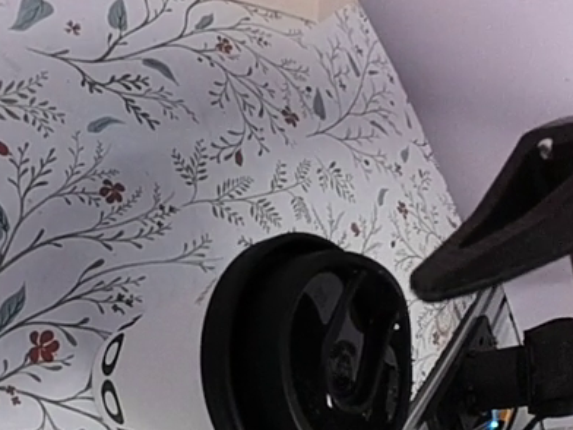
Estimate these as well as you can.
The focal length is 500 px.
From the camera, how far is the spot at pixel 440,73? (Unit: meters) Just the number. 0.608
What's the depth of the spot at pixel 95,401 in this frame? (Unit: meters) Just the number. 0.202
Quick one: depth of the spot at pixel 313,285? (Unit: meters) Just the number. 0.145
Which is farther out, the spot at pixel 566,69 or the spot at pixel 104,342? spot at pixel 566,69
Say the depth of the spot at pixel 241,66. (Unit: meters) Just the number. 0.361
